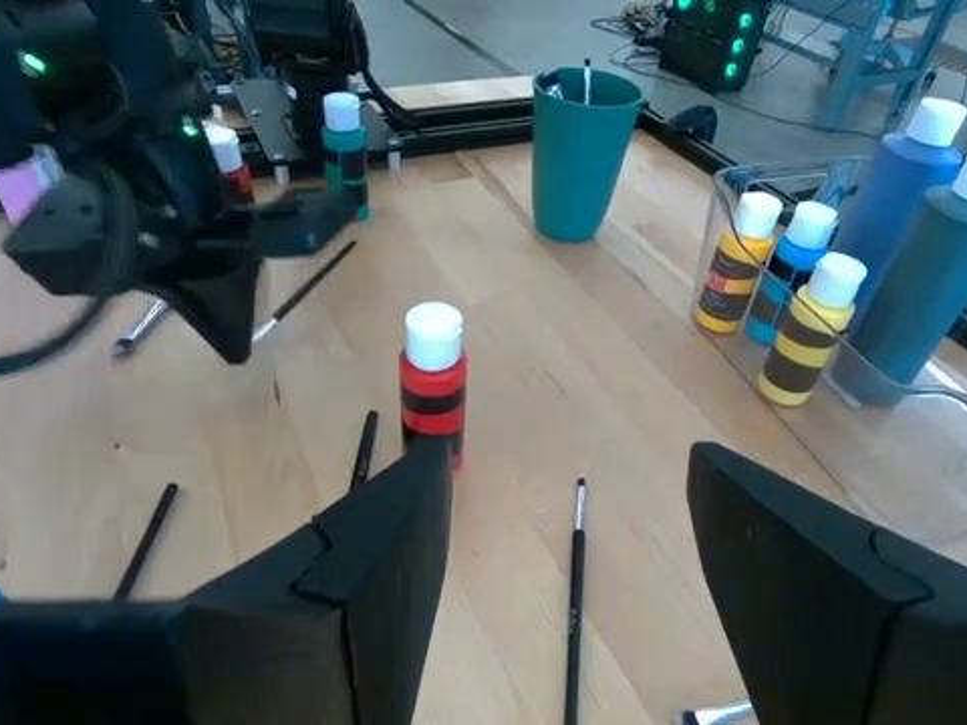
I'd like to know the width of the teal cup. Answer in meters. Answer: 0.072 metres
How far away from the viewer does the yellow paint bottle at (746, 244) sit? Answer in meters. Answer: 0.433 metres
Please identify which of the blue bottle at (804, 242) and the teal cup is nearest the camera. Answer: the blue bottle
